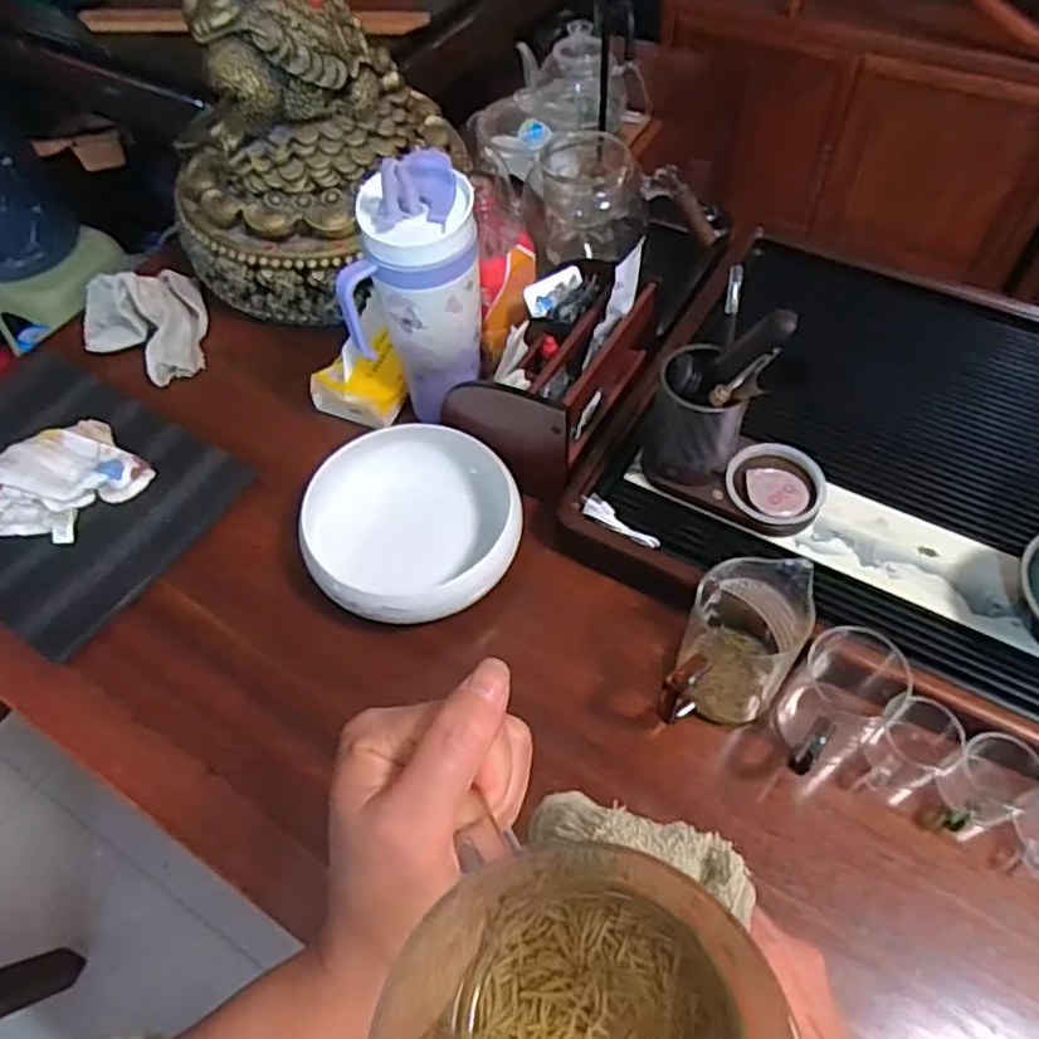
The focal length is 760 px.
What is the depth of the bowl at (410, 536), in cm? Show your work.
Opposite edges: (297, 524), (523, 524)
Actual size ~ 20.1 cm
Apparent size = 523 - 297 = 226 px
Depth = focal length * actual size / apparent size = 760 * 20.1 / 226 = 67.6 cm
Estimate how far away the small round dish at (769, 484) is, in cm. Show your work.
Opposite edges: (725, 489), (827, 489)
Actual size ~ 9.0 cm
Apparent size = 827 - 725 = 102 px
Depth = focal length * actual size / apparent size = 760 * 9.0 / 102 = 67.1 cm
